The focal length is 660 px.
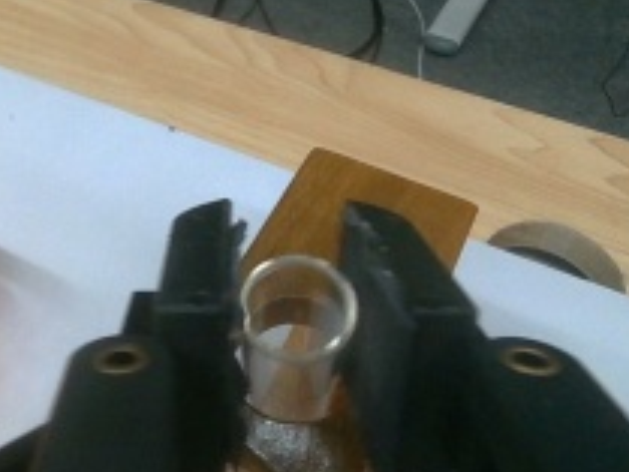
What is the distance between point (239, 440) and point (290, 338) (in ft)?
0.059

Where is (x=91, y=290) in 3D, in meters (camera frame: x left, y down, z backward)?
(0.074, 0.018, -0.210)

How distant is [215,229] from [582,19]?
148.4 centimetres

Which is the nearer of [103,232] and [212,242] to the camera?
[212,242]

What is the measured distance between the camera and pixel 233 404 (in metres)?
0.081

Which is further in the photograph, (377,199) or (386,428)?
(377,199)

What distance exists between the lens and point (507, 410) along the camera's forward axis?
0.217 feet

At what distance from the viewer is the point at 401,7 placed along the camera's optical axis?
1411 millimetres

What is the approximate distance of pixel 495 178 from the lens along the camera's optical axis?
281 mm

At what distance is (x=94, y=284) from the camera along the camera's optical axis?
0.694ft

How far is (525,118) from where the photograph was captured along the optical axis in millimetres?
305

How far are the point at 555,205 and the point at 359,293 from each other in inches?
8.11

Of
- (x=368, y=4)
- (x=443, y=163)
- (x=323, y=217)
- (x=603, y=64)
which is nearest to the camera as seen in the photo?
(x=323, y=217)

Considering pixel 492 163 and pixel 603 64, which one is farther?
pixel 603 64

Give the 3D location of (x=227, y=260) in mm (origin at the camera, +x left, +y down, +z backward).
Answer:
(12, 3, -86)

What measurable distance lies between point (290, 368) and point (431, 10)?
1430 mm

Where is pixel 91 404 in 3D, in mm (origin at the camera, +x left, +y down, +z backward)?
(21, 16, -61)

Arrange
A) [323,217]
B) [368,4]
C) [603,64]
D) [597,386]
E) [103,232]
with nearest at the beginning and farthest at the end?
[597,386] → [323,217] → [103,232] → [603,64] → [368,4]

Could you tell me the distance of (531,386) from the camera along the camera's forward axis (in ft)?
0.229

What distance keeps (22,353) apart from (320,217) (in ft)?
0.398

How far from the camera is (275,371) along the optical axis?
84 millimetres

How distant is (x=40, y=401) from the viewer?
18.6 cm
